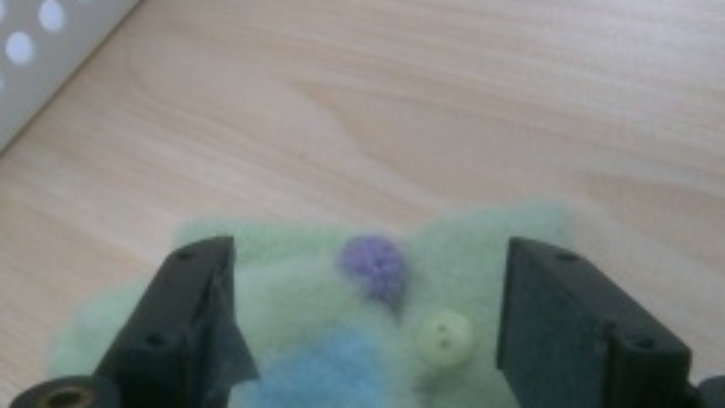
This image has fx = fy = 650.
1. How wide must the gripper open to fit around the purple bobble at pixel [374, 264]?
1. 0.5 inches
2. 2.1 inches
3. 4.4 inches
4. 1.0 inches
1
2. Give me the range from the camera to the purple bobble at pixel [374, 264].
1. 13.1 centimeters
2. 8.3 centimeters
1
